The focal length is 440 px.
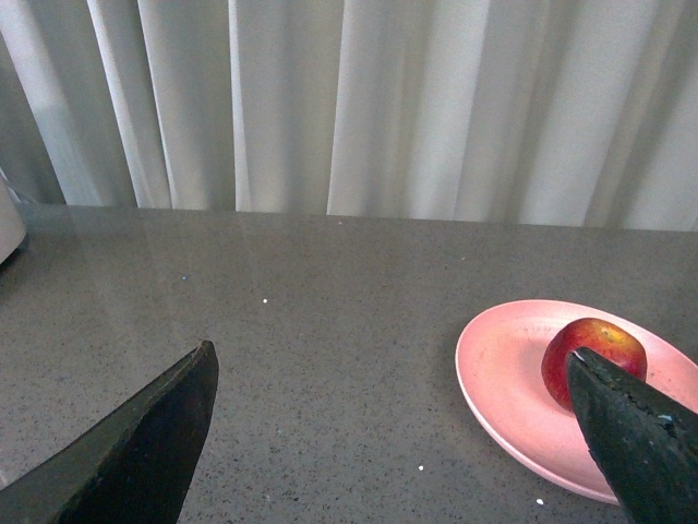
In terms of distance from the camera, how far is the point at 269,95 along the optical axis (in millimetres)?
630

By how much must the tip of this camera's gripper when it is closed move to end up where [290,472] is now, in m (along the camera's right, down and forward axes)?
(-0.053, 0.136, 0.234)

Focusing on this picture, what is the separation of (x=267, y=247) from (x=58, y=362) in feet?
0.983

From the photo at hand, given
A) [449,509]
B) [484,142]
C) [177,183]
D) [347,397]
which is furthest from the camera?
[177,183]

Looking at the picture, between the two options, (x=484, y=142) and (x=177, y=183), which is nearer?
(x=484, y=142)

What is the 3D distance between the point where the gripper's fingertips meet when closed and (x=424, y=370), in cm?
34.2

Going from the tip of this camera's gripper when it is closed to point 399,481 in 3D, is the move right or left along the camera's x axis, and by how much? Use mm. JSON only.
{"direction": "right", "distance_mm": 30}

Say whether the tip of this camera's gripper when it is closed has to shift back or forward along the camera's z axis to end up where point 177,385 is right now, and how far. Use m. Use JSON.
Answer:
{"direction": "back", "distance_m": 0.019}

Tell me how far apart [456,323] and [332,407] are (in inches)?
7.13

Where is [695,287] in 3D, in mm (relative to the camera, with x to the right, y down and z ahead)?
(445, 24, 553)

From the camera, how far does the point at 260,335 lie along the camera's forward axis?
0.472m

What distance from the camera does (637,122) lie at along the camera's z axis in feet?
2.068

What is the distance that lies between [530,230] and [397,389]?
0.417 metres

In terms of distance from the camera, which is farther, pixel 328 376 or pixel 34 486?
pixel 328 376

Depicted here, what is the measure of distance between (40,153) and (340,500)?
75.8 cm

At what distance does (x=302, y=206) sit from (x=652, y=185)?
0.560 m

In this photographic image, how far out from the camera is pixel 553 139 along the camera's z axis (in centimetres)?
64.4

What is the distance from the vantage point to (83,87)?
25.77 inches

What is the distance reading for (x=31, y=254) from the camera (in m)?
0.630

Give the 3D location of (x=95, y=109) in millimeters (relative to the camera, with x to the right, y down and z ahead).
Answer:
(-397, -250, 678)

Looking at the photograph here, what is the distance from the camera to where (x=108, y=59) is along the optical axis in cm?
59.5

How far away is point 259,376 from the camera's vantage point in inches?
16.58

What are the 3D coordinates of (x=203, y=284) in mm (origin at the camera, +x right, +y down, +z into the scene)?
(-187, 20, 560)

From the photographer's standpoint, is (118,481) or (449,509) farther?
(449,509)

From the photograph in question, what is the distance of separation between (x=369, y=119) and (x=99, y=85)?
41.8 cm

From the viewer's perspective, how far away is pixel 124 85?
2.025 feet

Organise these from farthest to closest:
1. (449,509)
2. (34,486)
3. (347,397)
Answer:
(347,397) → (449,509) → (34,486)
